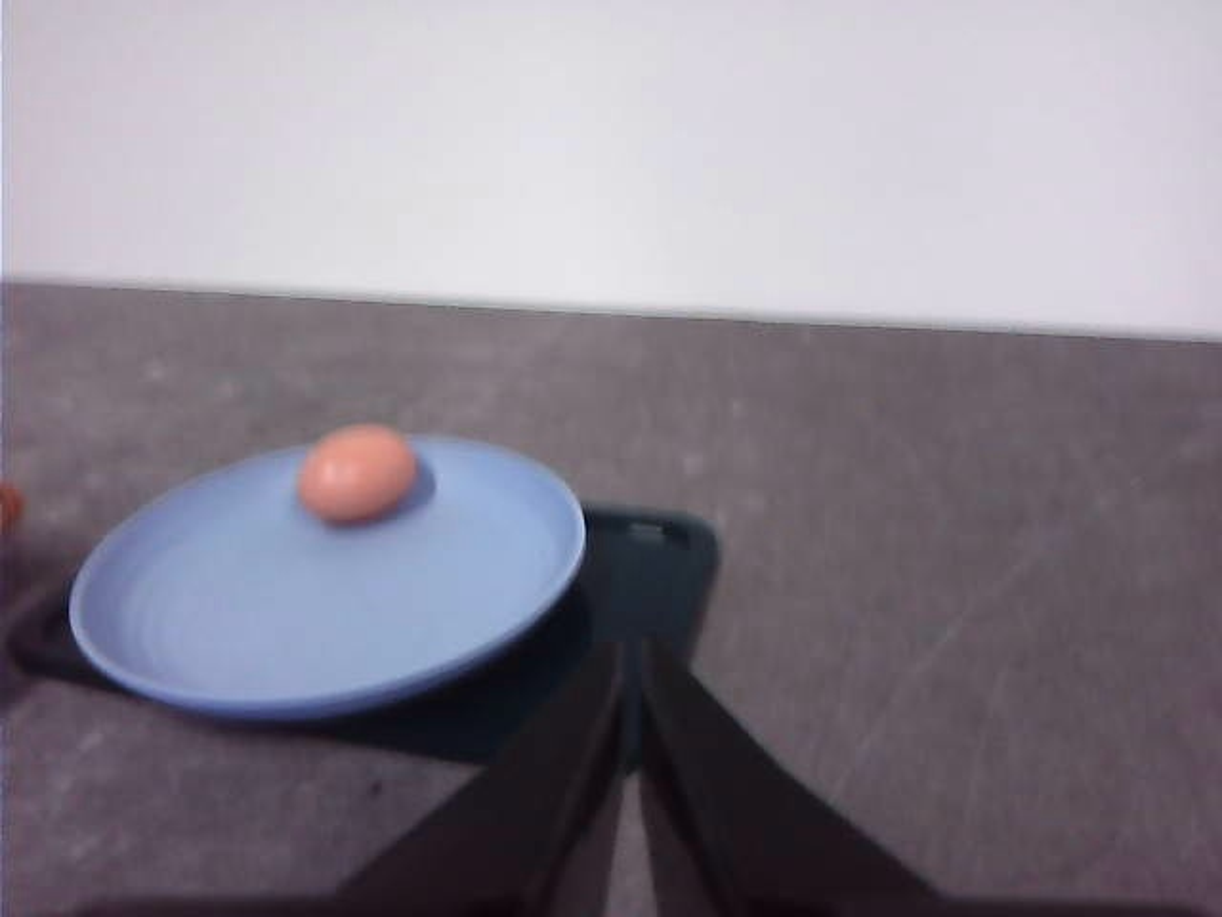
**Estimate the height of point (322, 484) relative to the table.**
35mm.

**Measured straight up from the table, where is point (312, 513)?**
19mm.

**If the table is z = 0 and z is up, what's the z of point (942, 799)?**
0mm.

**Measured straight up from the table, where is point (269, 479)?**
24mm.

